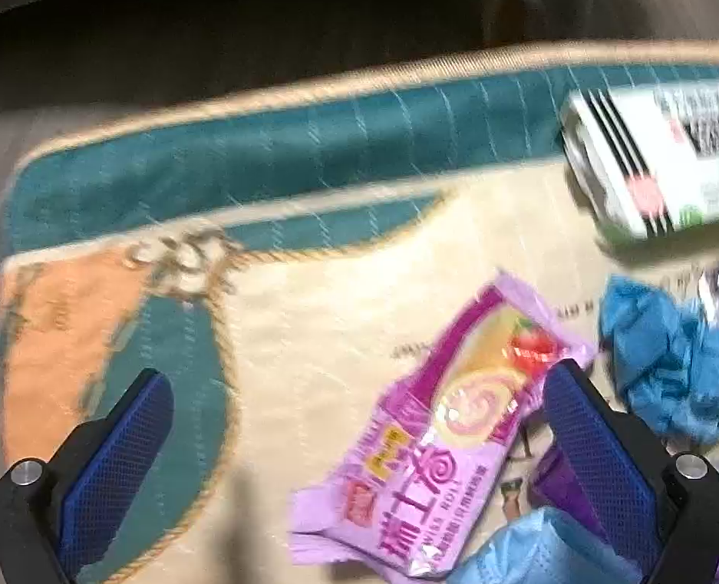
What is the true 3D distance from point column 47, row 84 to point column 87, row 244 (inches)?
21.4
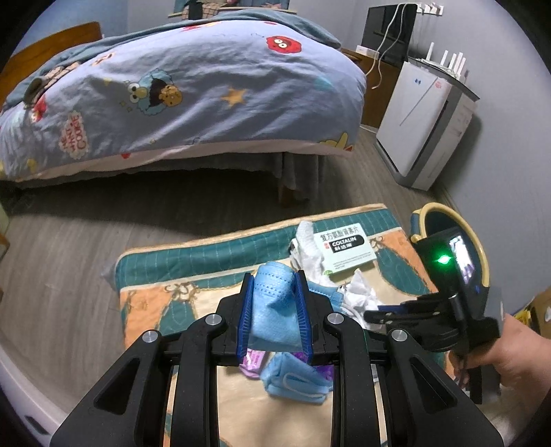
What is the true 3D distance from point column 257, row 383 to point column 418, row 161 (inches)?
39.4
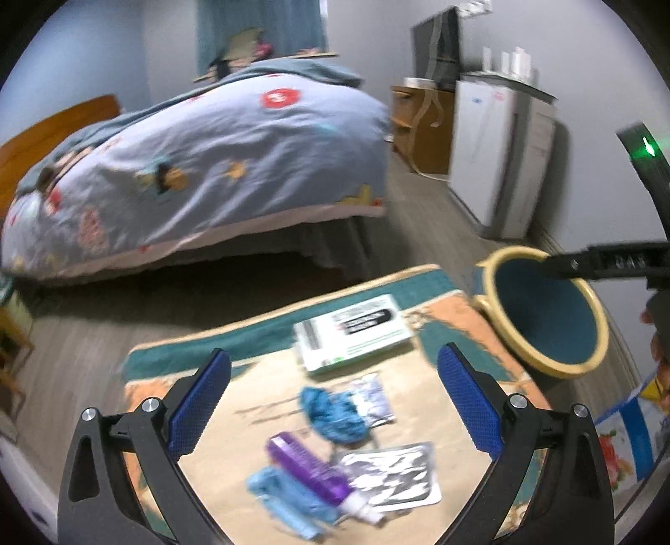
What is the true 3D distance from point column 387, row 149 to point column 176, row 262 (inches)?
23.0
